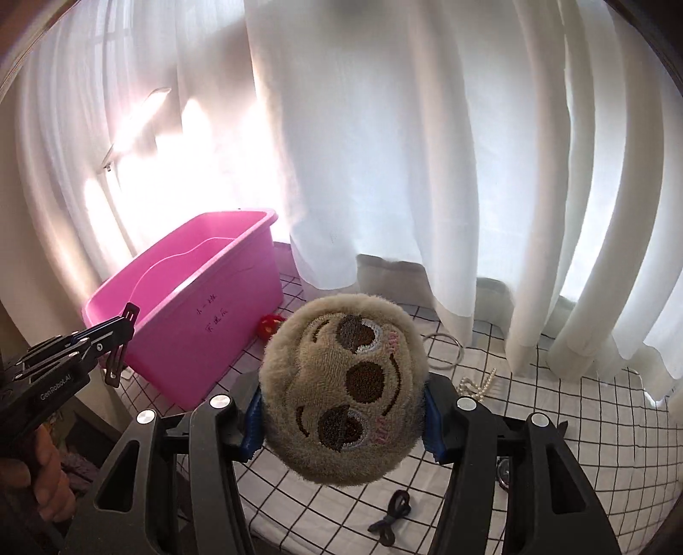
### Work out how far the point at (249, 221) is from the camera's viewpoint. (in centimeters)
The camera is 46.3 centimeters from the point at (249, 221).

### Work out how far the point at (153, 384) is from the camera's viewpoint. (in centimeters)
28.2 centimeters or so.

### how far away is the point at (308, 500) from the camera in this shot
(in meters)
Depth: 0.235 meters.

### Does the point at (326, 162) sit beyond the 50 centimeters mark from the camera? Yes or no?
No

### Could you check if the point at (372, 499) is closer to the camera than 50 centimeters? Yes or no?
Yes

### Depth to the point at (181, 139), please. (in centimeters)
It's about 44.6 centimeters away.

